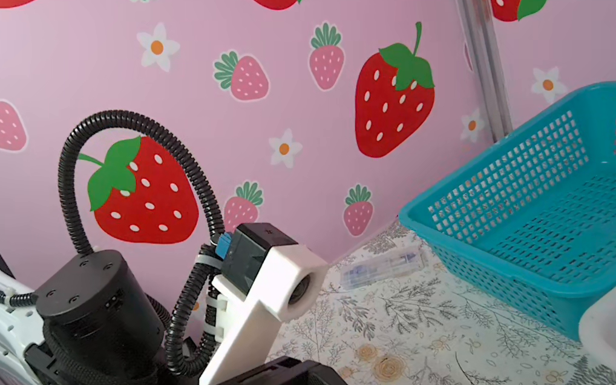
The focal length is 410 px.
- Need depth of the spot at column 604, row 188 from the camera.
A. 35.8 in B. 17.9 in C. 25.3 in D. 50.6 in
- C. 25.3 in
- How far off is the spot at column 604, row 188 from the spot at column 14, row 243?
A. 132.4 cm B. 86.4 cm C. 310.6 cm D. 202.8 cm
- B. 86.4 cm
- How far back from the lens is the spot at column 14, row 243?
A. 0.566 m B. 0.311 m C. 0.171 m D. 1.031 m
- A. 0.566 m
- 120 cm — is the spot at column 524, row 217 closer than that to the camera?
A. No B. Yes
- B. Yes
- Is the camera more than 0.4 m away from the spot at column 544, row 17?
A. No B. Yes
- B. Yes
